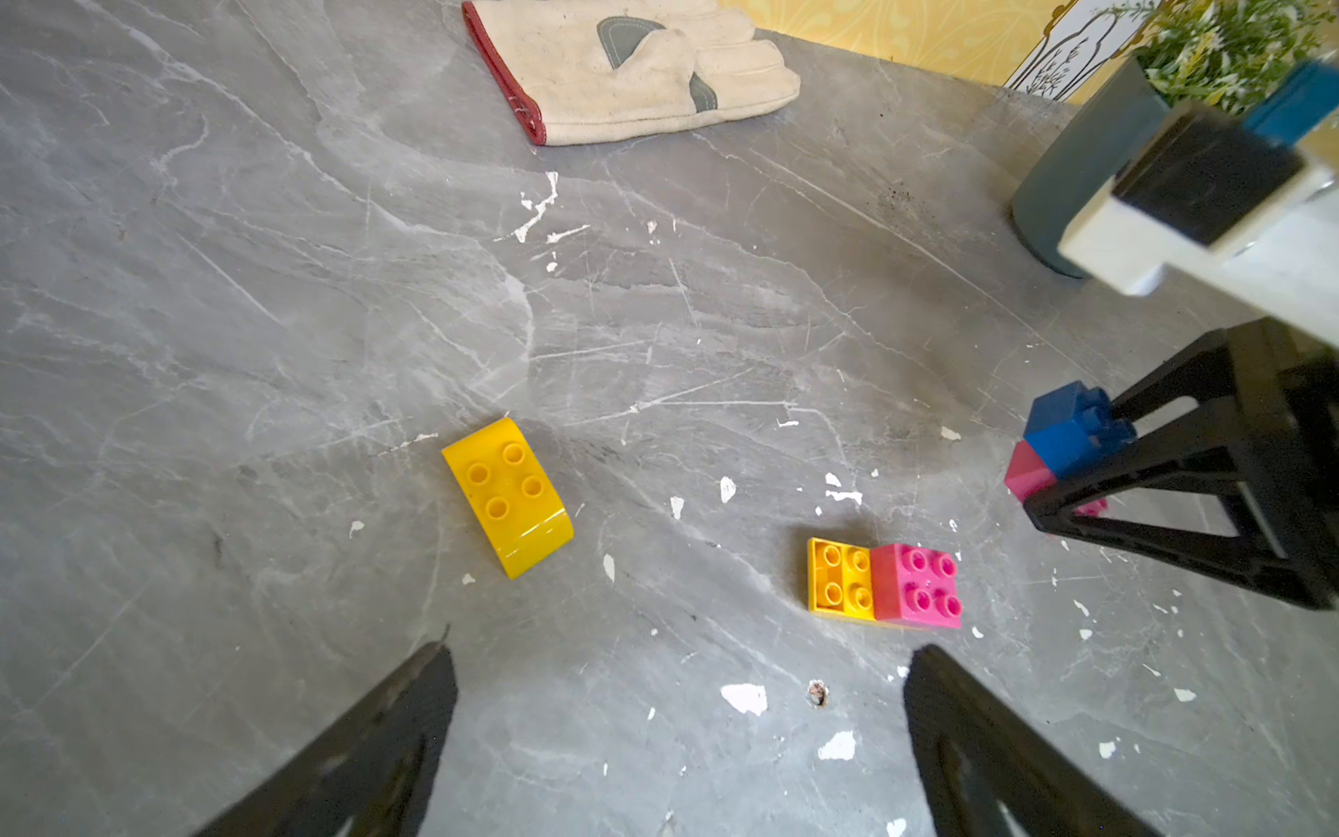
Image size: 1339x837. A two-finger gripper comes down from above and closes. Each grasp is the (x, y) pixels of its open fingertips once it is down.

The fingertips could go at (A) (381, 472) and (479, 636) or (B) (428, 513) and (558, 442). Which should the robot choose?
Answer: B

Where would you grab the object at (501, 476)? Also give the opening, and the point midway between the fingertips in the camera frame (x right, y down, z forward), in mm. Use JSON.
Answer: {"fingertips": [[451, 532], [562, 467]], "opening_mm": 54, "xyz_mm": [-74, 39, 211]}

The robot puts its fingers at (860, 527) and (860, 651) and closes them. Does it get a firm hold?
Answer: Yes

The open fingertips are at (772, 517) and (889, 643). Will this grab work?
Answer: No

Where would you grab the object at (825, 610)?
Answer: [[862, 529], [867, 649]]

